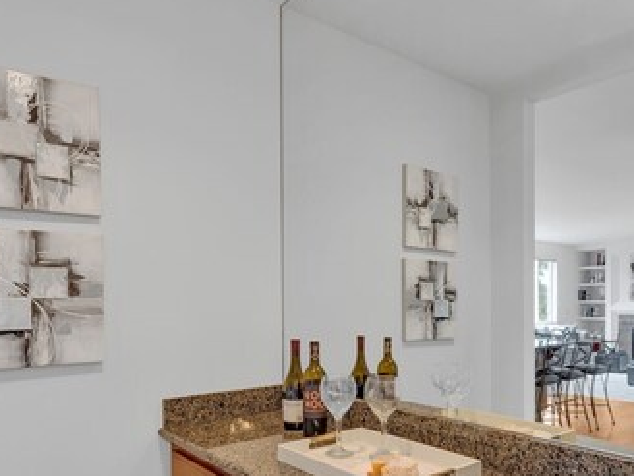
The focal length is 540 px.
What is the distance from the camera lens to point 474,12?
1501mm

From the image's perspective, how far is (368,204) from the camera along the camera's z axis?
1.81 meters

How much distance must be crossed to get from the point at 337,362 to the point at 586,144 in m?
1.07

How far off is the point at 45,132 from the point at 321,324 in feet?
3.45

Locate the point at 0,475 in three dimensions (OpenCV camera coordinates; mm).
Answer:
(-896, 680, 1501)

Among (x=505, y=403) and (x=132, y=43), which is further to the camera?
(x=132, y=43)

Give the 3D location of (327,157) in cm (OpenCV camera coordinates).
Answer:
(5, -28, 202)

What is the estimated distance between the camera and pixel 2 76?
1.62m

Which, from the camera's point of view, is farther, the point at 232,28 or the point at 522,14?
the point at 232,28

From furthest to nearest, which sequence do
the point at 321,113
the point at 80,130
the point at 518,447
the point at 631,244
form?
1. the point at 321,113
2. the point at 80,130
3. the point at 518,447
4. the point at 631,244

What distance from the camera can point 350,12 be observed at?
1978mm

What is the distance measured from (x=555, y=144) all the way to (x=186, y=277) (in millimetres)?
1256

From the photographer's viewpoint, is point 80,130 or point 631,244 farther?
point 80,130

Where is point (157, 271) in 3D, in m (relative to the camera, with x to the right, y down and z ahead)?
(-0.53, 0.12, 1.84)

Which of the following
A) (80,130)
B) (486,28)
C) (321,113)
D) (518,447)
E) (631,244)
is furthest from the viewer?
(321,113)

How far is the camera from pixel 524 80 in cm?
131

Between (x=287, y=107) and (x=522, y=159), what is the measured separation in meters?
1.14

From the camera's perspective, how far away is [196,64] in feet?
6.66

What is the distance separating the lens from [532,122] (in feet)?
4.22

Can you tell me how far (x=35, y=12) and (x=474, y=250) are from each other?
1.46 metres

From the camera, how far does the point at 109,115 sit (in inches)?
71.4

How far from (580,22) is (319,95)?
3.52 feet

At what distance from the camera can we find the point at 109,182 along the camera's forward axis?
5.82 feet
